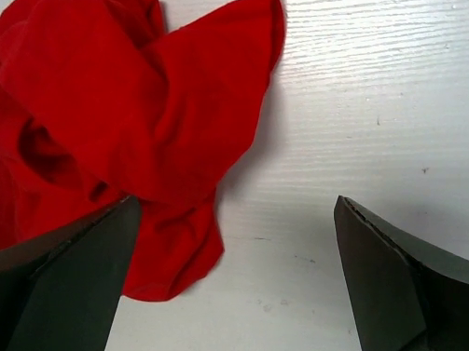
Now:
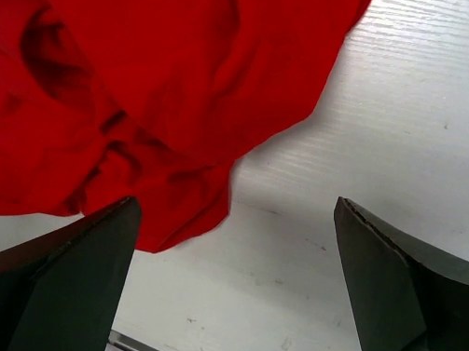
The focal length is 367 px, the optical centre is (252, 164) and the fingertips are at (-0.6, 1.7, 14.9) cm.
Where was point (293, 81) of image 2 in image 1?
[226, 120]
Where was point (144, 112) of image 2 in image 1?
[109, 173]
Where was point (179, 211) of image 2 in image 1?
[174, 255]
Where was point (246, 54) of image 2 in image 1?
[177, 109]
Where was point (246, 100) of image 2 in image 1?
[188, 145]
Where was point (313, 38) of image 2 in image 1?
[238, 83]
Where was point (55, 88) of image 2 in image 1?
[52, 175]
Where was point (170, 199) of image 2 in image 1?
[162, 246]
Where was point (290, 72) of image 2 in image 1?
[221, 113]
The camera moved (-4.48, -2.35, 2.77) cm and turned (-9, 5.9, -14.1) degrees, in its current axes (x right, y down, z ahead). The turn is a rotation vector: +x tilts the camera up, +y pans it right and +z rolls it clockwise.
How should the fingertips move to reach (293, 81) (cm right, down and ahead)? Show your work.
Same point in image 1: (226, 120)
Lens distortion: small
Corrected for the turn = (226, 120) rotated by (9, -5.9, 14.1) degrees = (206, 49)
Parallax in x = 206 - 293 = -87 px
Pixels from centre = 206 - 252 = -46 px
Depth = (focal length * move right - pixels from centre * move ahead) / parallax = (367 * (-4.48) - (-46) * 2.77) / (-87) = (-1644.16 - (-127.42)) / (-87) = -1516.74 / (-87) = 17.4 cm
Right of the camera = (x - centre x) * depth / focal length = (293 - 252) * 17.4 / 367 = 1.9 cm
Down from the camera = (y - centre y) * depth / focal length = (81 - 164) * 17.4 / 367 = -3.9 cm
From the fingertips = (right, down, depth) - fingertips = (1.9, -3.9, 17.4) - (-0.6, 1.7, 14.9) = (2.5, -5.6, 2.5) cm
Between the fingers? no
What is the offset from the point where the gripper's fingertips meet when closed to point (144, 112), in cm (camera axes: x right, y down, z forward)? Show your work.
Same point in image 1: (109, 173)
Lens distortion: small
Corrected for the turn = (109, 173) rotated by (9, -5.9, 14.1) degrees = (71, 72)
Parallax in x = 71 - 144 = -73 px
Pixels from centre = 71 - 252 = -181 px
Depth = (focal length * move right - pixels from centre * move ahead) / parallax = (367 * (-4.48) - (-181) * 2.77) / (-73) = (-1644.16 - (-501.37)) / (-73) = -1142.79 / (-73) = 15.7 cm
Right of the camera = (x - centre x) * depth / focal length = (144 - 252) * 15.7 / 367 = -4.6 cm
Down from the camera = (y - centre y) * depth / focal length = (112 - 164) * 15.7 / 367 = -2.2 cm
From the fingertips = (right, down, depth) - fingertips = (-4.6, -2.2, 15.7) - (-0.6, 1.7, 14.9) = (-4.0, -3.9, 0.8) cm
Between the fingers? no
